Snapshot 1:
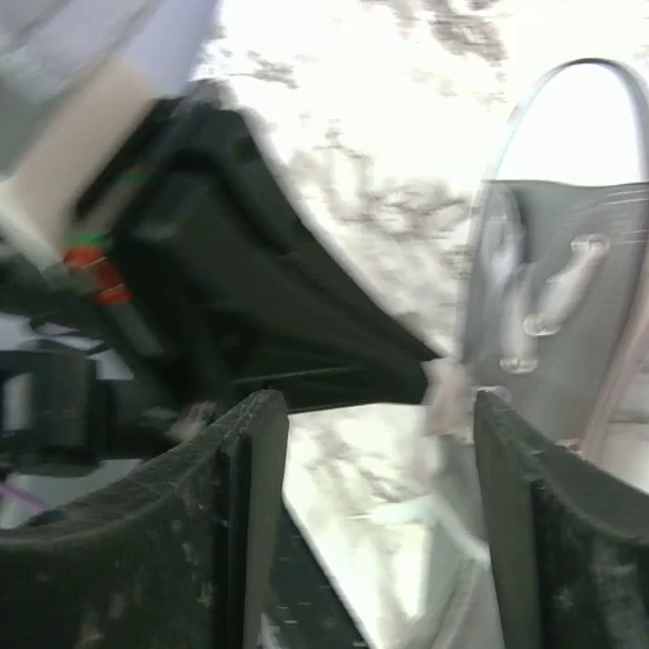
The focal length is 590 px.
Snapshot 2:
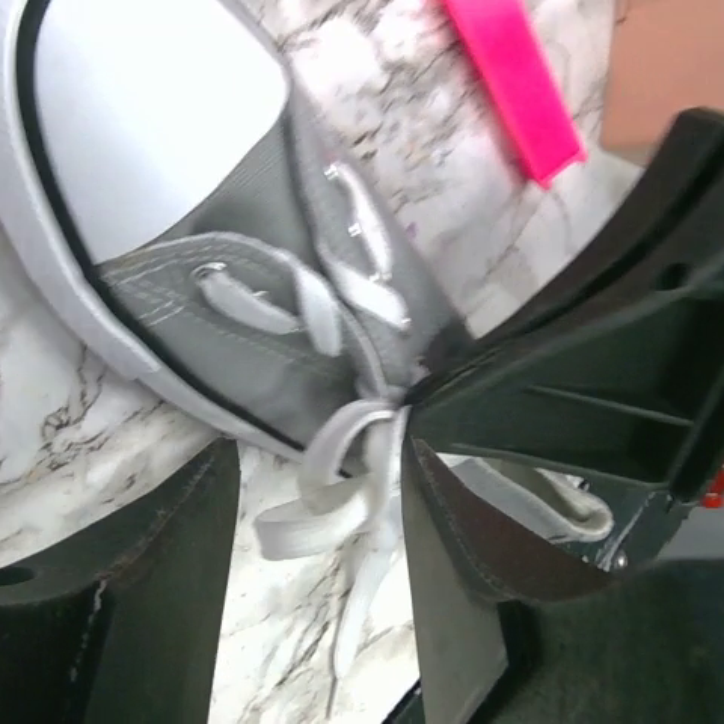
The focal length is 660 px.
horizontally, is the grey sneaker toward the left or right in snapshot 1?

Right

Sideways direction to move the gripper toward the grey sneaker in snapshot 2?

Left

